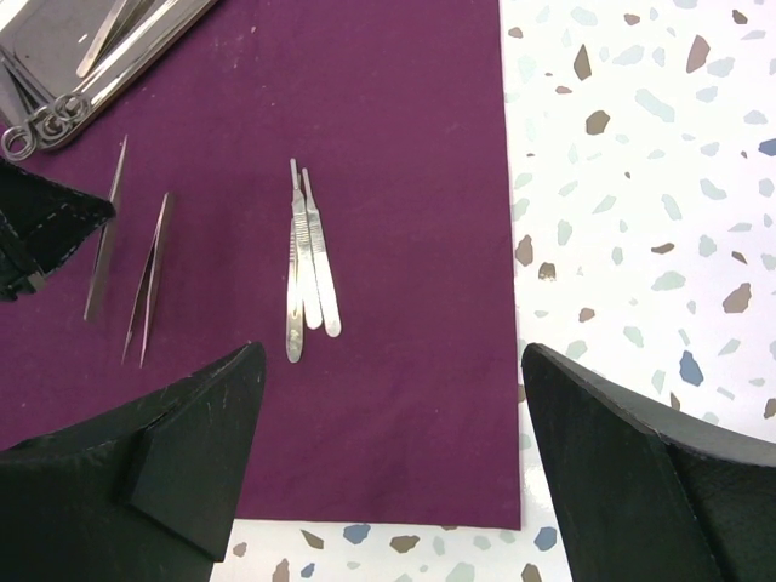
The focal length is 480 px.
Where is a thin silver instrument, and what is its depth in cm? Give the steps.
Position in the image: (324, 284)
Edges: (302, 170), (335, 335)
Size in the image = √((335 − 302)² + (335 − 170)²) = 168 px
Real size ≈ 12.3 cm
Distance = focal length × real size ÷ size in the image = 480 × 12.3 ÷ 168 = 35.1 cm
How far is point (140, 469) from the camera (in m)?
0.077
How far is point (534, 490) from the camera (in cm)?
29.5
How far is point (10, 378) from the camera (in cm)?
36.5
